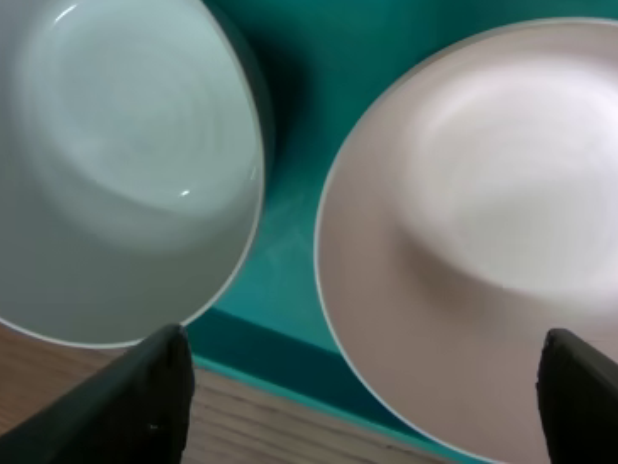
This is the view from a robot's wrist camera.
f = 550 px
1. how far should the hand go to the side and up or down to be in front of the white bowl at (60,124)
That's 10.8 centimeters to the left and 0.1 centimeters up.
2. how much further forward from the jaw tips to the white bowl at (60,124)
Roughly 10.9 centimeters ahead of the tips.
